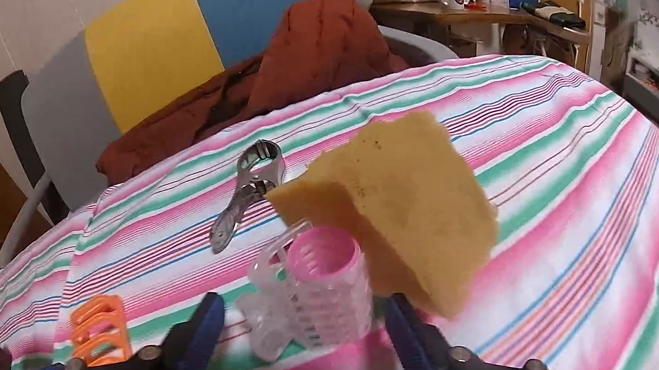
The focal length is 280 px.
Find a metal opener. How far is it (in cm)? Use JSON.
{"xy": [252, 186], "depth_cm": 21.7}
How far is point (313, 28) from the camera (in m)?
0.317
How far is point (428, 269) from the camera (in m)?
0.101
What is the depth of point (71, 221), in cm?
31.2
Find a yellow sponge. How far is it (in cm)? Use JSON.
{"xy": [398, 186], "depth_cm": 10.8}
